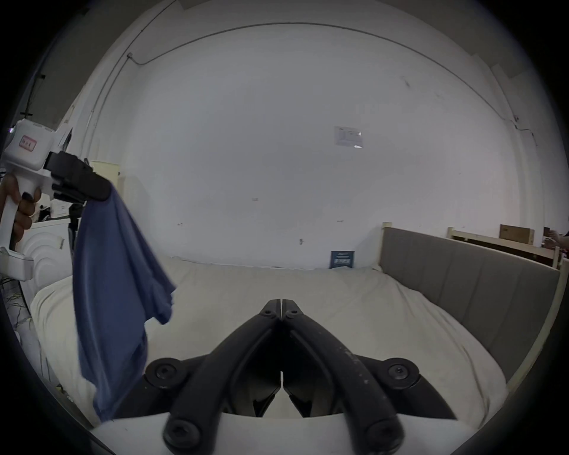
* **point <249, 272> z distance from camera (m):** 1.005
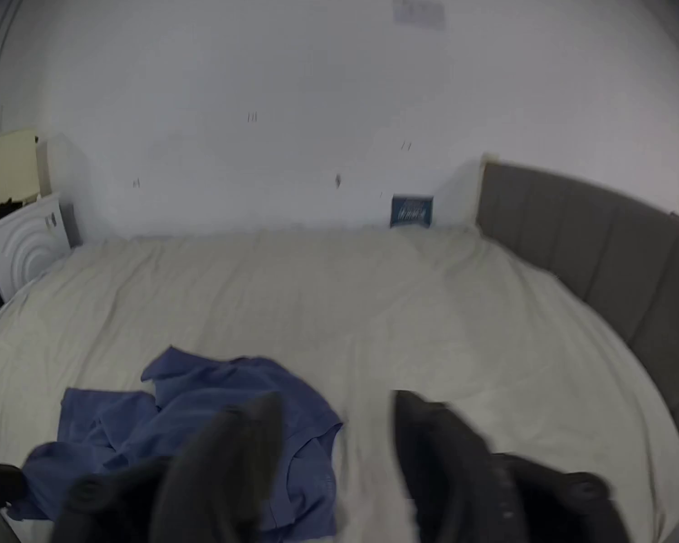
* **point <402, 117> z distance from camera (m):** 0.891
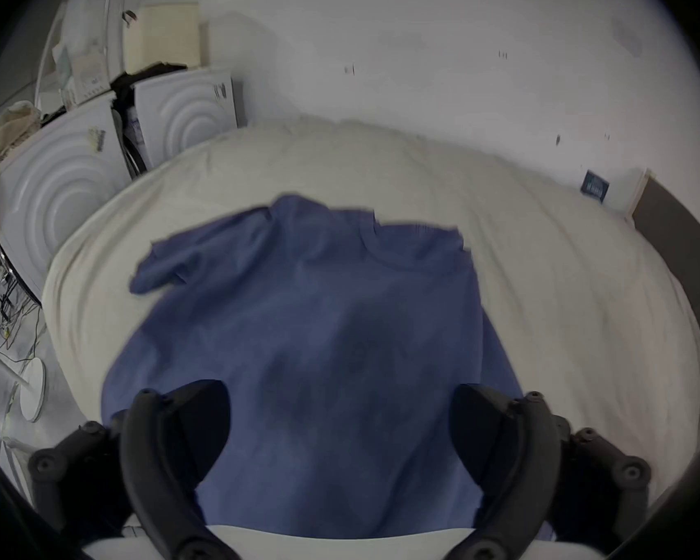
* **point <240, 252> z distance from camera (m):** 0.238
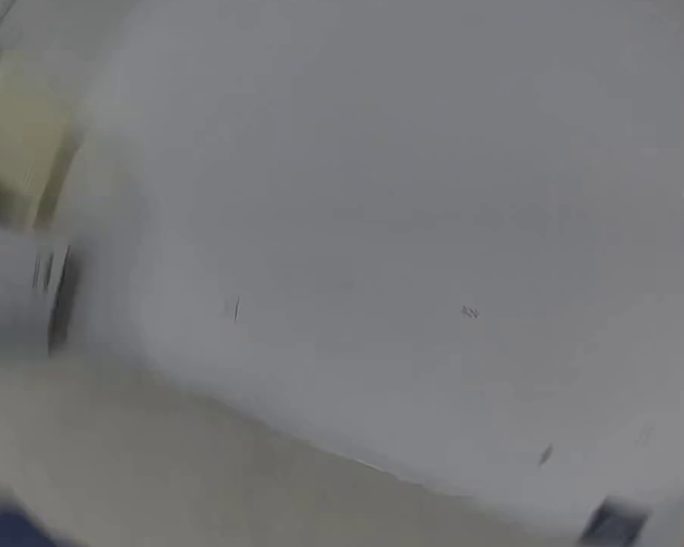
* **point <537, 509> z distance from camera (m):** 0.986
